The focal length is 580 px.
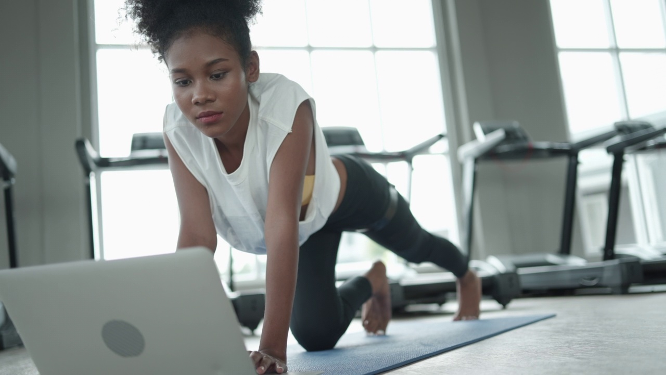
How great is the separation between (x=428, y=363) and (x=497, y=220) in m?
3.51

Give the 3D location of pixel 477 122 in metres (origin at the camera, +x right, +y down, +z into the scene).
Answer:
(1.15, -0.52, 4.61)

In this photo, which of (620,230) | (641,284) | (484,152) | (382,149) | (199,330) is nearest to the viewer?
(199,330)

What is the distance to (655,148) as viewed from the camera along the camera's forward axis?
3832mm

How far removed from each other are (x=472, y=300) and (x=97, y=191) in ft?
8.69

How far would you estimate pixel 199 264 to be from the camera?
77 cm

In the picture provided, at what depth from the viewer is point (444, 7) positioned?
4.88 metres

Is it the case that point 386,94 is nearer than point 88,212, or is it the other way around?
point 88,212

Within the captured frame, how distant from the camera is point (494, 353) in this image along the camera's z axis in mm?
1229

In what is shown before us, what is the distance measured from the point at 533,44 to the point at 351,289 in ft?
12.5

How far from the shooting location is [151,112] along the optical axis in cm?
404

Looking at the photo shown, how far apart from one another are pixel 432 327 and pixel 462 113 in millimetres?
2911

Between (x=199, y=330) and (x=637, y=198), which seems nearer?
(x=199, y=330)

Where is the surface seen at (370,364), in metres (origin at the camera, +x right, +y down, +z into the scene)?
(0.08, 0.36, 1.19)

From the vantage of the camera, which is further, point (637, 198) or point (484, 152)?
point (637, 198)

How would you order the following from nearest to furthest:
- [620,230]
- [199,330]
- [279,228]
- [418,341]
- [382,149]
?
[199,330], [279,228], [418,341], [382,149], [620,230]

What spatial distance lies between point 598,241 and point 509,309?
257 cm

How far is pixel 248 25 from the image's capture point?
1399 millimetres

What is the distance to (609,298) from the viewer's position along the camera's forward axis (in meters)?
2.81

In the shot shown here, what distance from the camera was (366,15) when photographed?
15.4 ft

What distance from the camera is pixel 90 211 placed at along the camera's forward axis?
3020mm

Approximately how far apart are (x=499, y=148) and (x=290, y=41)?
1.81 metres

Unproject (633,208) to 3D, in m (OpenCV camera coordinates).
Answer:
(2.58, 0.18, 4.97)
